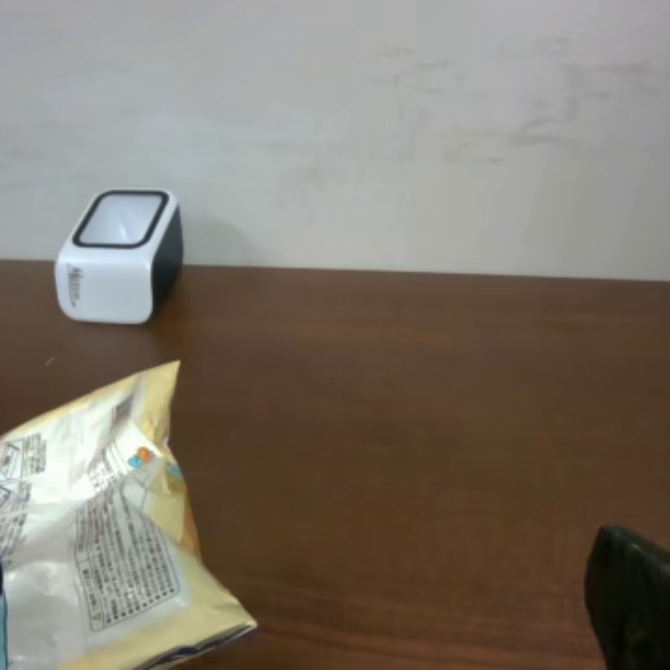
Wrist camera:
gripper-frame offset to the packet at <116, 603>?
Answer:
Left 6.6 cm, down 11.7 cm, forward 9.2 cm.
